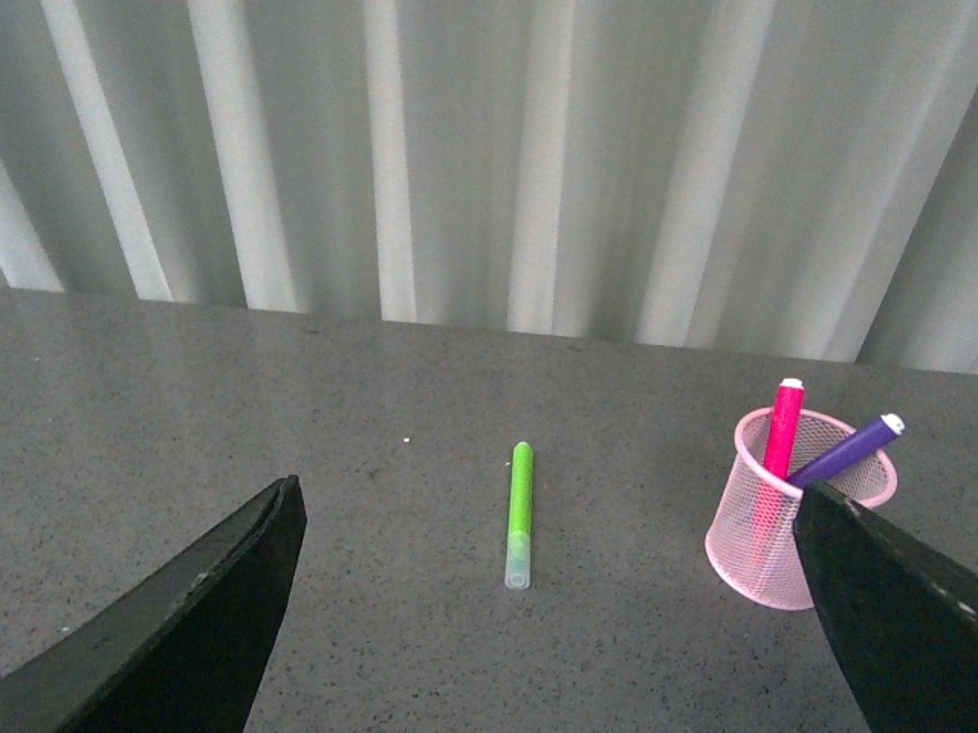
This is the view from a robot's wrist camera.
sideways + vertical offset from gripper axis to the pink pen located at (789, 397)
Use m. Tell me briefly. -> Move the gripper 0.16 m right and 0.12 m down.
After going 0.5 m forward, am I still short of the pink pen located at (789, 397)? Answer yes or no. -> no
